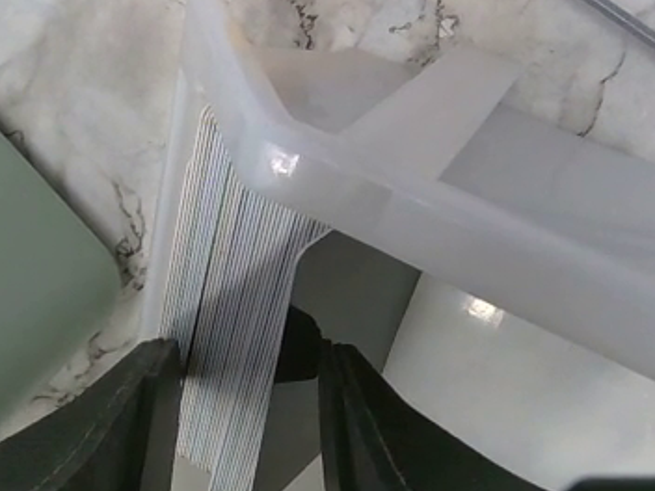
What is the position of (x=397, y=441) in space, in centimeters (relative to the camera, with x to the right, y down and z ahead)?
(0.9, 2.5, 9.3)

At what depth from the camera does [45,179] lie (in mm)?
221

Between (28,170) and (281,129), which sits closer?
(281,129)

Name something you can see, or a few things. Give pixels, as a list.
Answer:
- small clear plastic tray [555,211]

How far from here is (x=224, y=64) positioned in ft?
0.347

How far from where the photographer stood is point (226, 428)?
147mm

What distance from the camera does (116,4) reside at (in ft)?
0.611

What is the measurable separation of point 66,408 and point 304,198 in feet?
0.156

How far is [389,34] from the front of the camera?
0.538 ft

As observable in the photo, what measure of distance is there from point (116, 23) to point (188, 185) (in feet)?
0.273

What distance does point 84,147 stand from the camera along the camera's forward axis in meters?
0.210

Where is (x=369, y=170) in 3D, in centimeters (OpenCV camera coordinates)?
(0.5, -0.9, 9.2)

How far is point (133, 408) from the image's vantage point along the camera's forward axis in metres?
0.112

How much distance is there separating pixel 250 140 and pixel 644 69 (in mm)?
92

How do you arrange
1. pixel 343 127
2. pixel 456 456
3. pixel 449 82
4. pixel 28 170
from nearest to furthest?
pixel 456 456 → pixel 343 127 → pixel 449 82 → pixel 28 170

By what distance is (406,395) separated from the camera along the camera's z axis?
203 mm

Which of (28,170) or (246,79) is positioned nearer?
(246,79)

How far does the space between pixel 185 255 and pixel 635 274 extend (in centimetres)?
7.8
